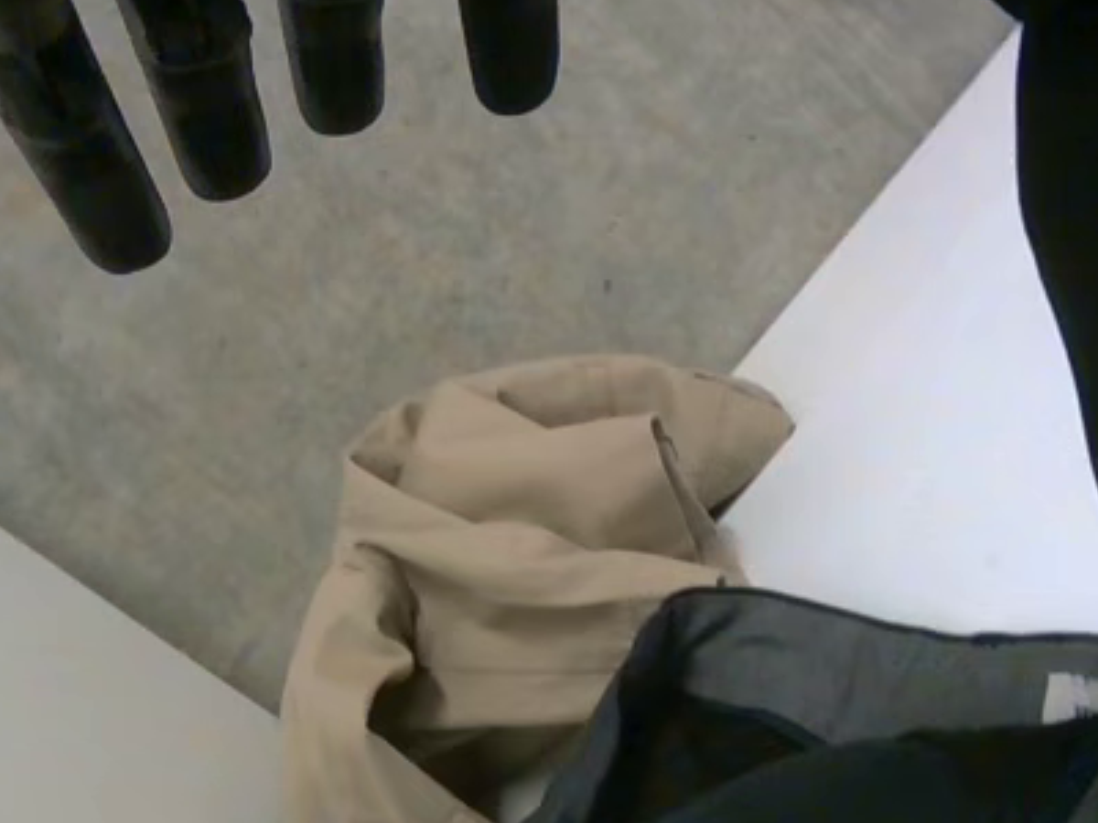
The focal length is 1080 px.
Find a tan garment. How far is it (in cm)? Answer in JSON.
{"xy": [489, 585], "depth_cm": 42.4}
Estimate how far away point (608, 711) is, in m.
0.342
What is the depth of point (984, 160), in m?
0.572
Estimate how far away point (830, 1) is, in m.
0.670
